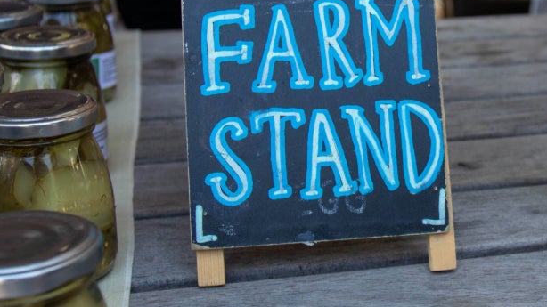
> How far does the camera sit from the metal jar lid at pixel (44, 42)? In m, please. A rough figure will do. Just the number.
0.93
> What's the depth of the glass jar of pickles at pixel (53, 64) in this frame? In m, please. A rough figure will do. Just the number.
0.94
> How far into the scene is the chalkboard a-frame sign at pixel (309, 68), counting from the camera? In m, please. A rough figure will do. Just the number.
0.87
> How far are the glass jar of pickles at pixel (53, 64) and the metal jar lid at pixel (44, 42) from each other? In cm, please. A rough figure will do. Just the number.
2
